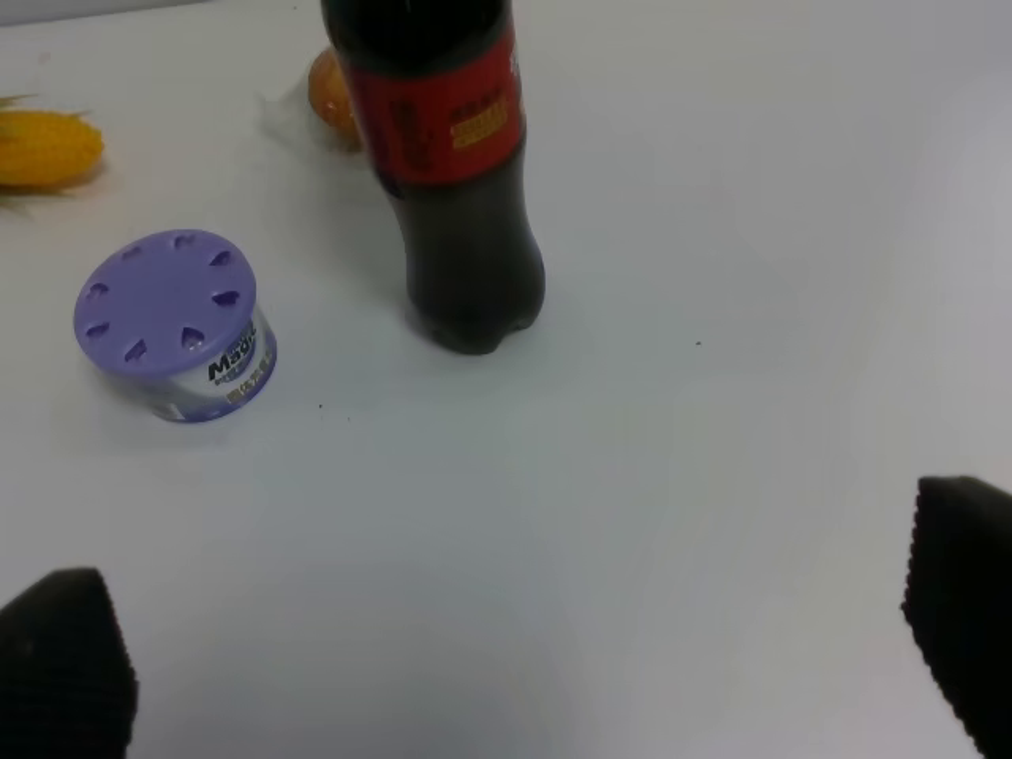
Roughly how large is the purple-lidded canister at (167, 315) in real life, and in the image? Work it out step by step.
Physical span ≈ 8.7 cm
Endpoints: (143, 240), (203, 421)
Apparent span = √((203 − 143)² + (421 − 240)²) = 191 px
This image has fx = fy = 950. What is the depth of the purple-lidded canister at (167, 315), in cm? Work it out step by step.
Distance from the camera = focal length × physical span ÷ apparent span = 950 × 8.7 ÷ 191 = 43.3 cm
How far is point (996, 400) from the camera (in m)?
0.410
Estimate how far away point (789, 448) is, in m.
0.407
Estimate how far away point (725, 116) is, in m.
0.532
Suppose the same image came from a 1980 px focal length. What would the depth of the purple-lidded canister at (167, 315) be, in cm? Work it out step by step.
Distance from the camera = focal length × physical span ÷ apparent span = 1980 × 8.7 ÷ 191 = 90.2 cm
